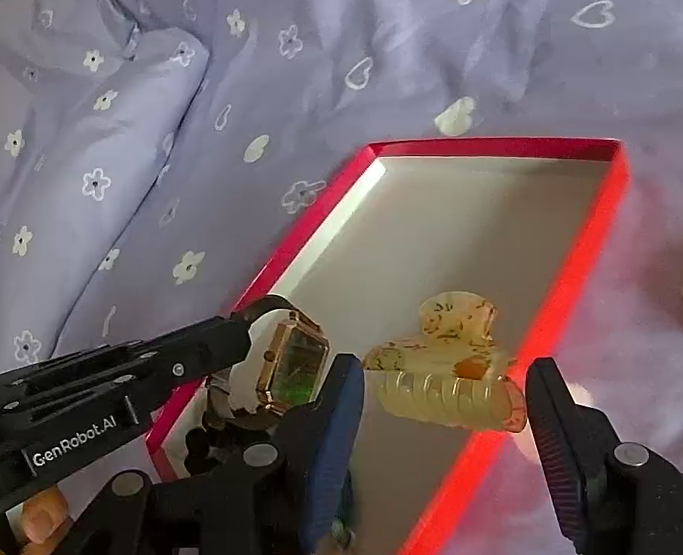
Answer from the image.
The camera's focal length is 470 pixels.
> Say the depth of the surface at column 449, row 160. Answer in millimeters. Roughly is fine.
309
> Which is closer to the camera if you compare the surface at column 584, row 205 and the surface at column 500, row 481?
surface at column 500, row 481
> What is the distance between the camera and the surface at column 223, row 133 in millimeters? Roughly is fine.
587
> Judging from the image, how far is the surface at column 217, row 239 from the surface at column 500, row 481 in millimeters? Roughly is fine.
356
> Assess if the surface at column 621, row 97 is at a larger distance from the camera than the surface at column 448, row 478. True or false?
True
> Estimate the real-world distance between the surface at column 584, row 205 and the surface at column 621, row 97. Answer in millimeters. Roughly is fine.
92
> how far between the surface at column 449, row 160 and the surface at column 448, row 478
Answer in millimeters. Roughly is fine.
223
